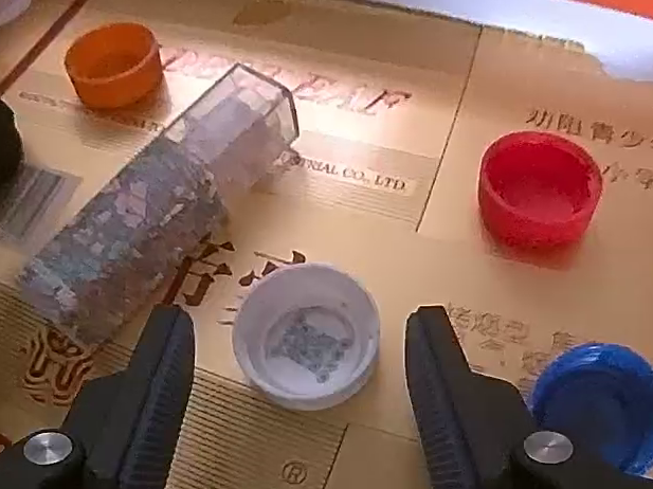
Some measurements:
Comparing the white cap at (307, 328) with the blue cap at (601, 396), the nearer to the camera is the blue cap.
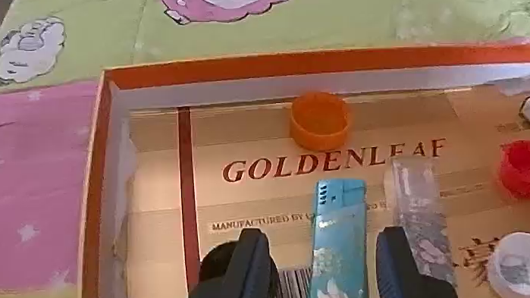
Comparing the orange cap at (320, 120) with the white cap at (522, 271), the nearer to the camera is the white cap.
